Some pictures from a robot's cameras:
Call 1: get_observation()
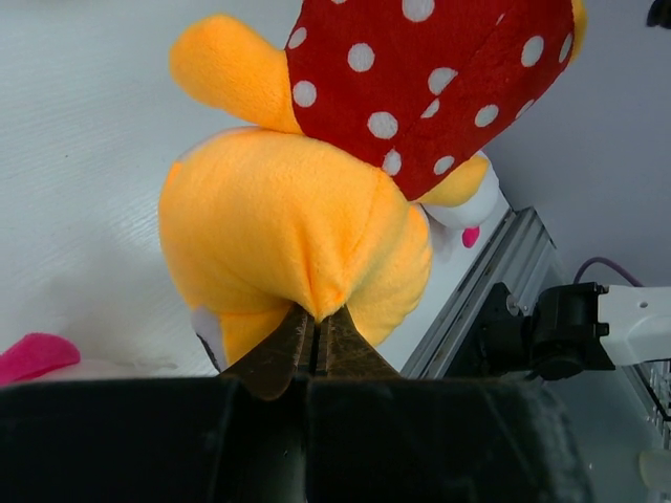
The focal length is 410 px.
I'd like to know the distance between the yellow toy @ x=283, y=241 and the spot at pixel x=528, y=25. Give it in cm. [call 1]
9

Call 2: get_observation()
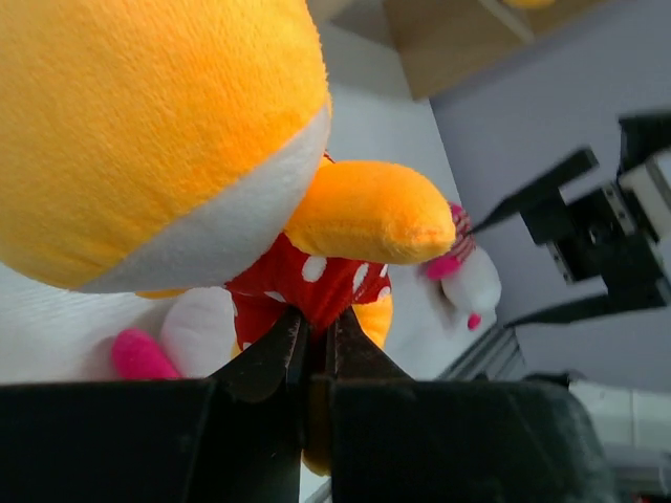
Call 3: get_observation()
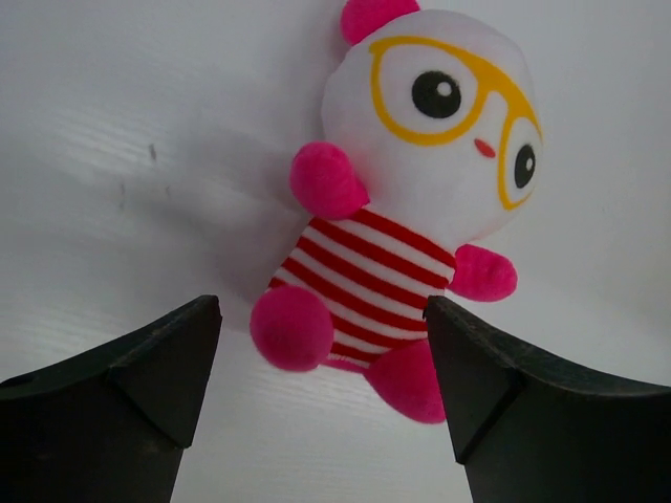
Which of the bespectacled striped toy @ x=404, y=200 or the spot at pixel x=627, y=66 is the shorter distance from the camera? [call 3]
bespectacled striped toy @ x=404, y=200

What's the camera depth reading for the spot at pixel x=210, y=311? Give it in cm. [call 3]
14

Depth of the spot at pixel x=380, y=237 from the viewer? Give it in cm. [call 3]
18

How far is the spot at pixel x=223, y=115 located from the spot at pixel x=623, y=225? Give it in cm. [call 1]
61

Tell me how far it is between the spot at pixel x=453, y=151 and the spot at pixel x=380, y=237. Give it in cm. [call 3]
5

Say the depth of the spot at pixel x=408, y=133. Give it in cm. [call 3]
17

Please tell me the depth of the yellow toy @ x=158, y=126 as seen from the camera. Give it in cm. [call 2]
7

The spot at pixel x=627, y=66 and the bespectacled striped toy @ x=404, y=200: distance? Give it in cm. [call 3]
25

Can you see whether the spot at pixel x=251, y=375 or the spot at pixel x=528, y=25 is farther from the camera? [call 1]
spot at pixel x=528, y=25

